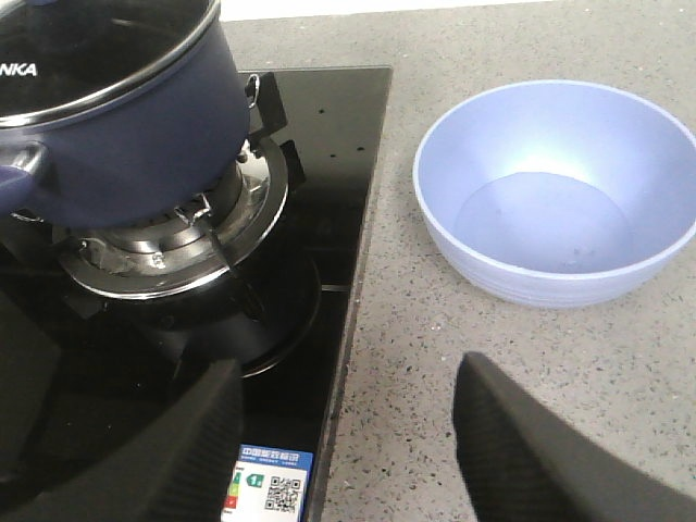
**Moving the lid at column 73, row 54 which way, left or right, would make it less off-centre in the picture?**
right

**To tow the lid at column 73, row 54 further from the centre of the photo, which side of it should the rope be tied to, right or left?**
left

